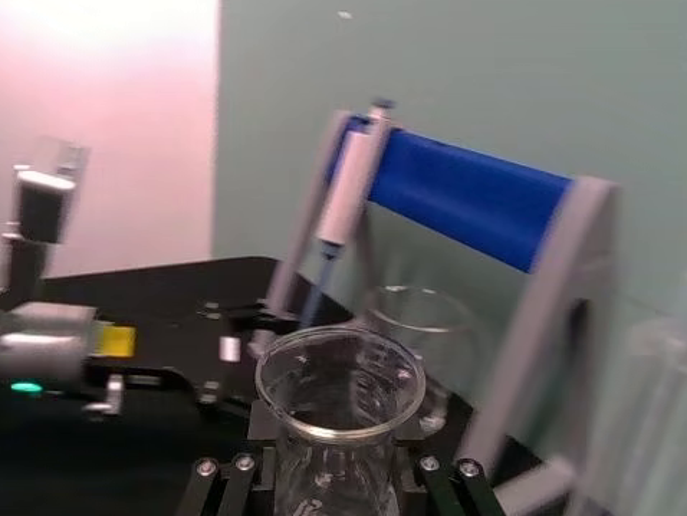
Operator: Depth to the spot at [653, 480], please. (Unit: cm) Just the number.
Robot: 44.9
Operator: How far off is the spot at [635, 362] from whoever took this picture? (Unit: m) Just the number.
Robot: 0.379
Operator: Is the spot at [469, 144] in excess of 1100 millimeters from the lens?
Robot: No.
